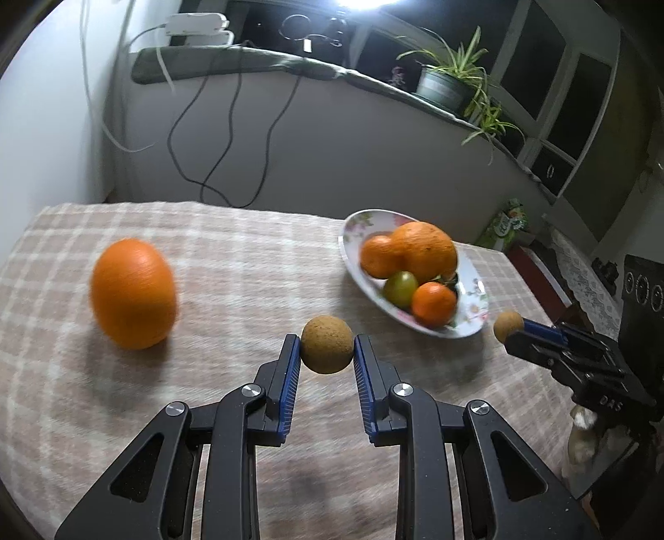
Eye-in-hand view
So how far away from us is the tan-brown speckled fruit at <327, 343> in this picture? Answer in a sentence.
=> In this image, the depth of the tan-brown speckled fruit at <327, 343> is roughly 10.9 centimeters.
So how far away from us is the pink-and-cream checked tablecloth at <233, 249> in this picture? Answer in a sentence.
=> In this image, the depth of the pink-and-cream checked tablecloth at <233, 249> is roughly 22.8 centimeters.
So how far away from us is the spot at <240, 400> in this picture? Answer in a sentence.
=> In this image, the depth of the spot at <240, 400> is roughly 7.3 centimeters.
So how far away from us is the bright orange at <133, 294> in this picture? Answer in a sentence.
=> In this image, the depth of the bright orange at <133, 294> is roughly 11.1 centimeters.
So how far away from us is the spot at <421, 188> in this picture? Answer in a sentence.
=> In this image, the depth of the spot at <421, 188> is roughly 64.7 centimeters.
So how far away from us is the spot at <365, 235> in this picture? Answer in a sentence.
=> In this image, the depth of the spot at <365, 235> is roughly 27.2 centimeters.
